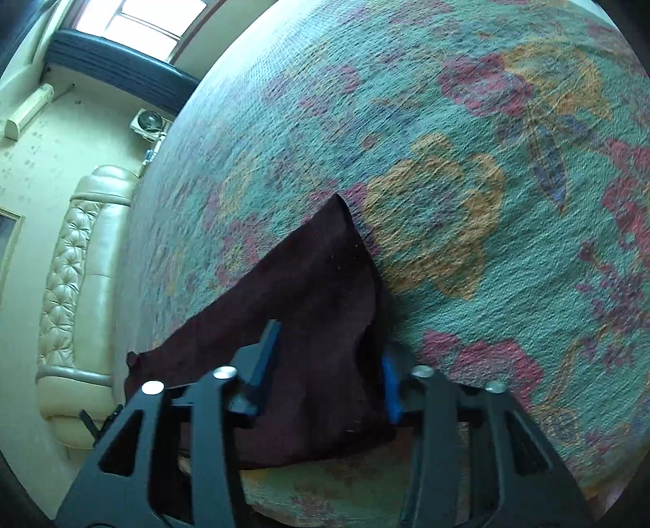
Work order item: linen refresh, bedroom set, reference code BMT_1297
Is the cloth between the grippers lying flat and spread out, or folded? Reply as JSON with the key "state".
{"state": "folded"}
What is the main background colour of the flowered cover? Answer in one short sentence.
It is mostly teal green.
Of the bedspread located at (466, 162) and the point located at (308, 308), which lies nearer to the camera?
The bedspread.
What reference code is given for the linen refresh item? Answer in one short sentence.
The reference code is BMT_1297.
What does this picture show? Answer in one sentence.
Two dark gripper jaws are at a piece of dark cloth lying on a bed with a floral cover, with a tufted headboard and a window in the background.
